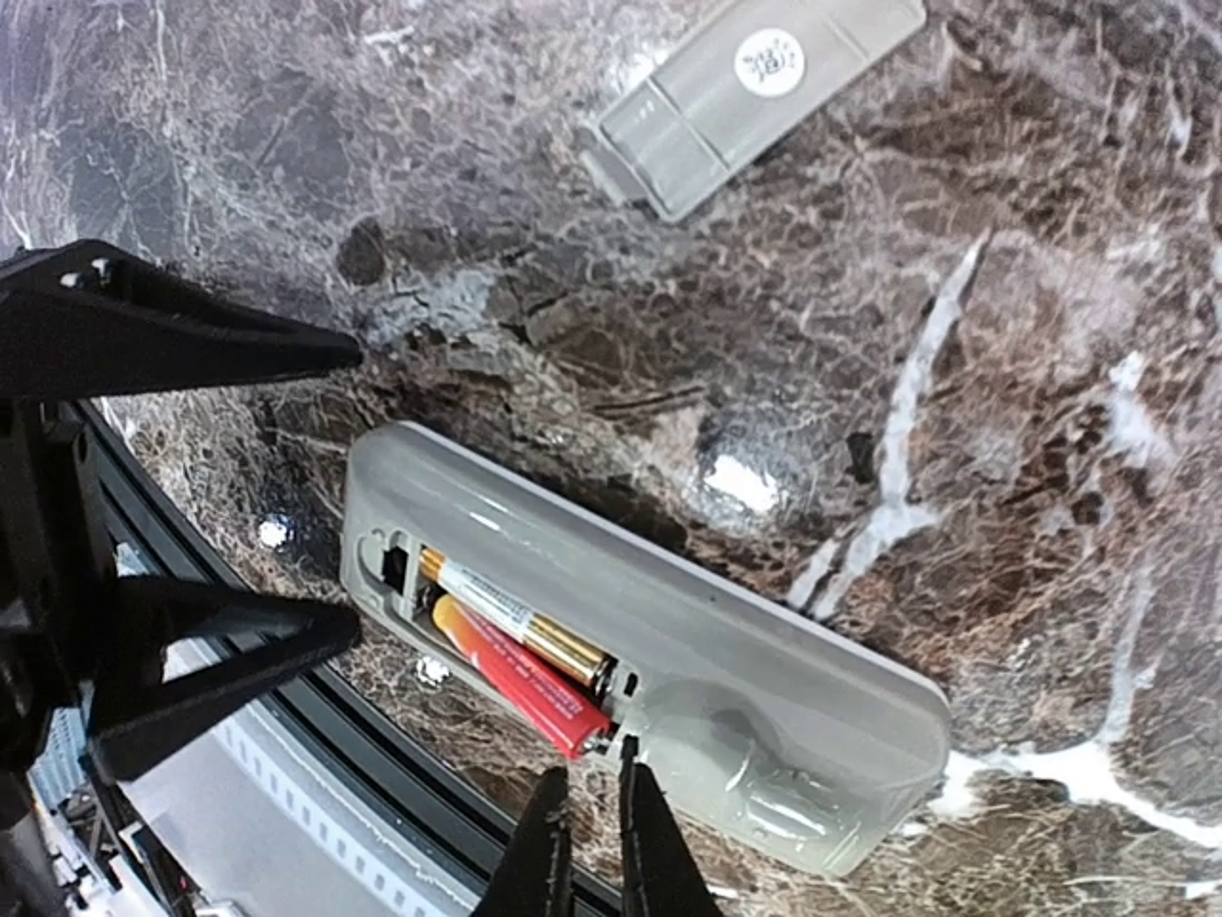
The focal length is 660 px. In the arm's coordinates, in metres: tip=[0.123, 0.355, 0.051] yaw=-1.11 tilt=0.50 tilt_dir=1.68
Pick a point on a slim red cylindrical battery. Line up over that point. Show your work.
Slim red cylindrical battery: at (554, 705)
Spot straight below the gripper: (636, 738)
Gap right in the picture ≈ -0.016 m
Gap up in the picture ≈ 0.004 m
Picture right, in the arm's axes = (cos(yaw), sin(yaw)) = (cos(-1.11), sin(-1.11)) = (0.445, -0.896)
Picture up, in the arm's axes = (-sin(yaw), cos(yaw)) = (0.896, 0.445)
Move = gap right × picture right + gap up × picture up = -0.016 × (0.445, -0.896) + 0.004 × (0.896, 0.445) = (-0.004, 0.016) m
Goal = tip + move = (0.123, 0.355) + (-0.004, 0.016) = (0.119, 0.371) m
Length of the move = √((-0.004)² + 0.016²) = 0.016 m
Lined up already (within 0.02 m)? 0.016 < 0.02, so yes
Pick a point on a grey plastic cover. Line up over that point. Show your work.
Grey plastic cover: at (783, 734)
Spot straight below the gripper: (636, 738)
Gap right in the picture ≈ 0.025 m
Gap up in the picture ≈ 0.009 m
Picture right, in the arm's axes = (cos(yaw), sin(yaw)) = (cos(-1.11), sin(-1.11)) = (0.445, -0.896)
Picture up, in the arm's axes = (-sin(yaw), cos(yaw)) = (0.896, 0.445)
Move = gap right × picture right + gap up × picture up = 0.025 × (0.445, -0.896) + 0.009 × (0.896, 0.445) = (0.019, -0.018) m
Goal = tip + move = (0.123, 0.355) + (0.019, -0.018) = (0.142, 0.337) m
Length of the move = √(0.019² + (-0.018)²) = 0.026 m
Lined up already (within 0.02 m)? 0.026 ≥ 0.02, so no
